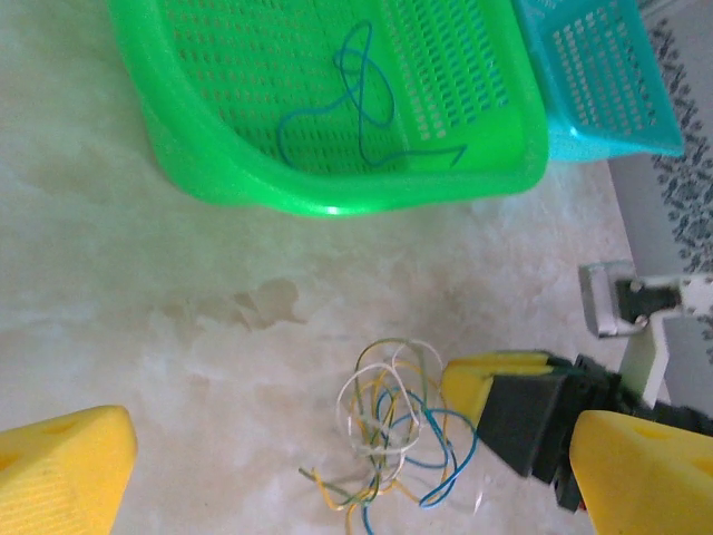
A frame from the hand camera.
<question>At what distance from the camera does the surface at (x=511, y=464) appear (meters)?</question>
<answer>0.234 meters</answer>
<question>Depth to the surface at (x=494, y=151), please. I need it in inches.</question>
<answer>11.6 inches</answer>
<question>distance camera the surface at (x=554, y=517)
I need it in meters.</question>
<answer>0.356 meters</answer>
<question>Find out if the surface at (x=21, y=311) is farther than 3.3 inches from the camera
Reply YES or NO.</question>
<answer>YES</answer>
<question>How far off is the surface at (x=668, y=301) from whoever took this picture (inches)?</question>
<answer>8.7 inches</answer>
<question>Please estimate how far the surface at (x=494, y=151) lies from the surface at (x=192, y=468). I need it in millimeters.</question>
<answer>259 millimeters</answer>
